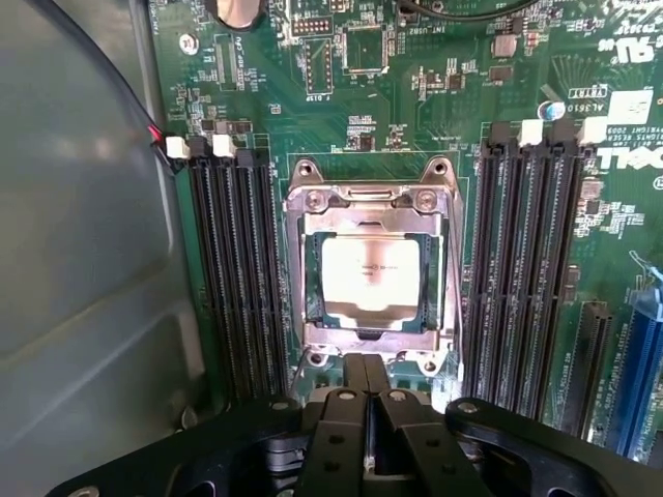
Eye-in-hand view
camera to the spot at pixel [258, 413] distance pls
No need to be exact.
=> Roughly 10 centimeters.
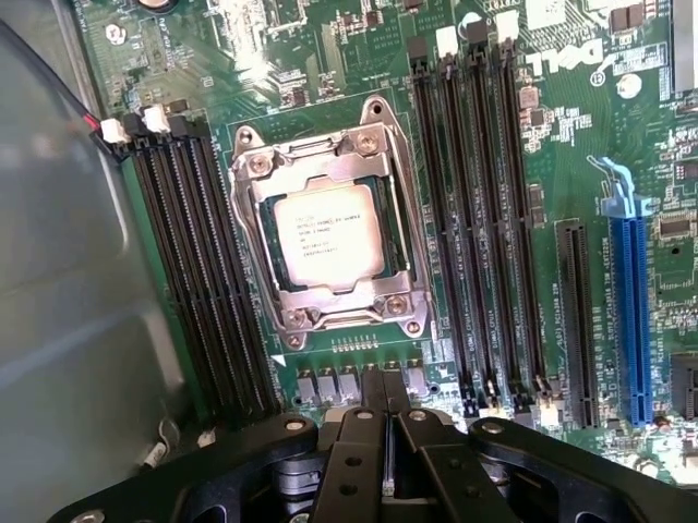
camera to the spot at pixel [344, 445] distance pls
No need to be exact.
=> Roughly 9 centimeters.
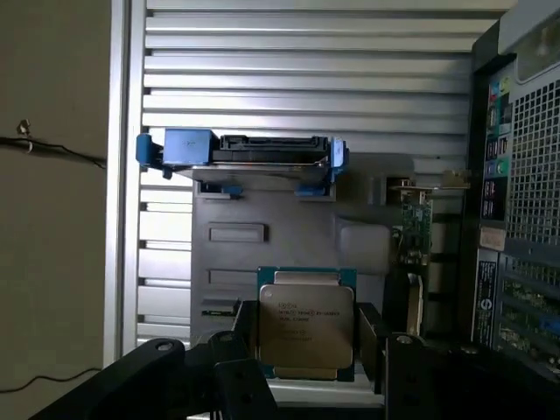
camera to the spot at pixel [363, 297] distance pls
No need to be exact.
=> Roughly 33 centimeters.
